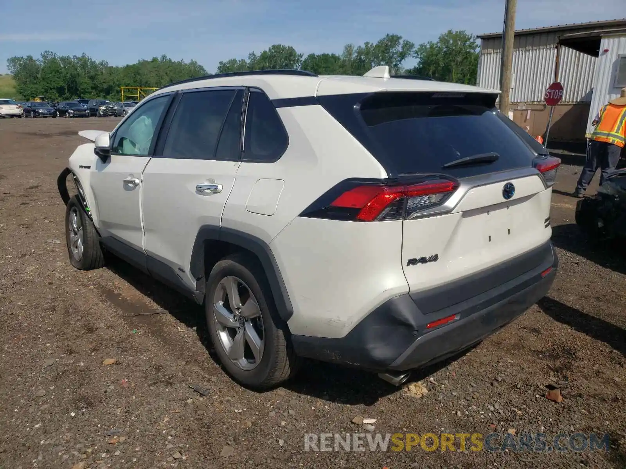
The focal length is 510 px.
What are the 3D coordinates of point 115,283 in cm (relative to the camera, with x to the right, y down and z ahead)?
(-194, 48, 501)

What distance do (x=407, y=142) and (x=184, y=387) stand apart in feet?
6.63

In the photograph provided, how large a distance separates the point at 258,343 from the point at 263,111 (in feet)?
4.49

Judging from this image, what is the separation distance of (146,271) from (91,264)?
148 centimetres

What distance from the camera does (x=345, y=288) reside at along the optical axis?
2.41 meters

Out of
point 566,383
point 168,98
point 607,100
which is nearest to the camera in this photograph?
point 566,383

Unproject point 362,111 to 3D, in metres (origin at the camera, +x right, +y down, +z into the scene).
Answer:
(0.25, -0.61, 2.56)

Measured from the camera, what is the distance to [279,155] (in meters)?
2.80

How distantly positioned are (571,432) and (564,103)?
756 inches

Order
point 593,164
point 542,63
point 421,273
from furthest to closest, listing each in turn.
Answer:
point 542,63
point 593,164
point 421,273

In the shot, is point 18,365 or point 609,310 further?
point 609,310

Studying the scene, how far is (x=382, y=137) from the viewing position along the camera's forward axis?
250cm

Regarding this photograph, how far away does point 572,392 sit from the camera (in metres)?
3.11

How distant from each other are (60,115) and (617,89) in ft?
153

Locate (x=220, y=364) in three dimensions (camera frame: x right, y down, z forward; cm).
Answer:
(-63, 88, 349)

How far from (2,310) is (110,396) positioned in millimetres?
1909

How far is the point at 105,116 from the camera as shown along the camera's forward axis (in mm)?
48531

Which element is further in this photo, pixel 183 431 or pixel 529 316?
pixel 529 316

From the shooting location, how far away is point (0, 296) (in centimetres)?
464

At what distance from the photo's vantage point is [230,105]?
10.8 feet

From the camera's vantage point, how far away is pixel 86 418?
9.46ft

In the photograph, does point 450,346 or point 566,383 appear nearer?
point 450,346

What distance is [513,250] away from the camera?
113 inches
